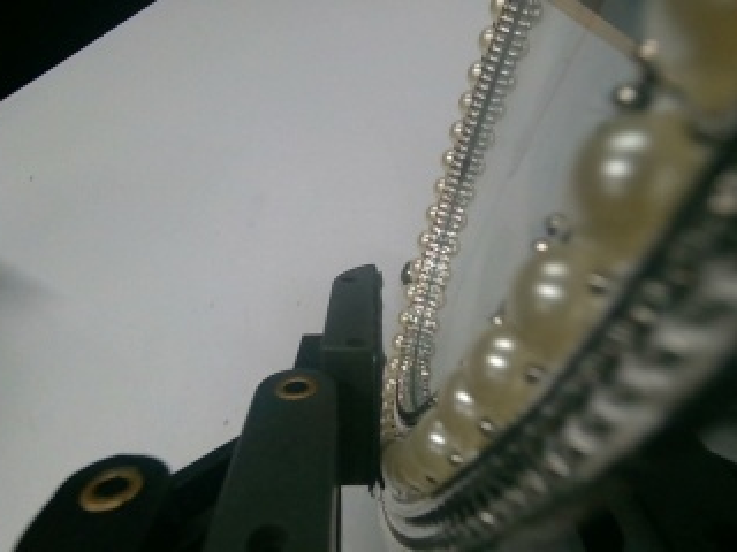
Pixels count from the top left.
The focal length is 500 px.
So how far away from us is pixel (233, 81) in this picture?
Looks like 31.7 cm.
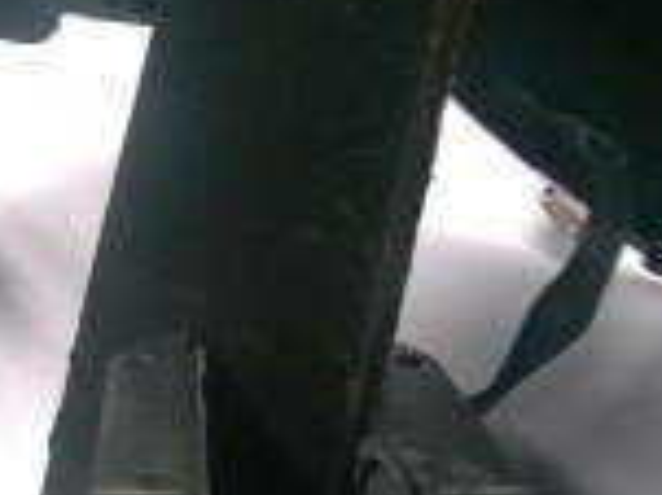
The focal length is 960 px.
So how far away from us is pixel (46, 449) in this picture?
Looks like 19.5 cm.
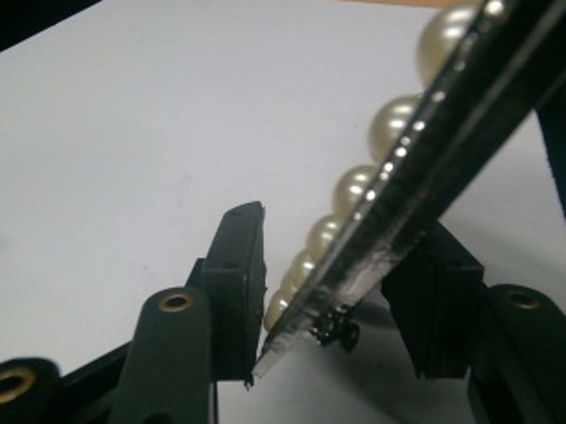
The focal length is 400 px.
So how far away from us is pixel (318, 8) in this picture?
Looks like 36.1 cm.
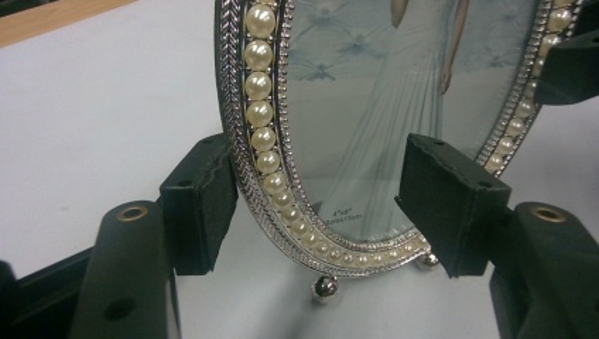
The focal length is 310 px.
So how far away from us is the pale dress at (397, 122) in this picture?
Looks like 10.5 cm.
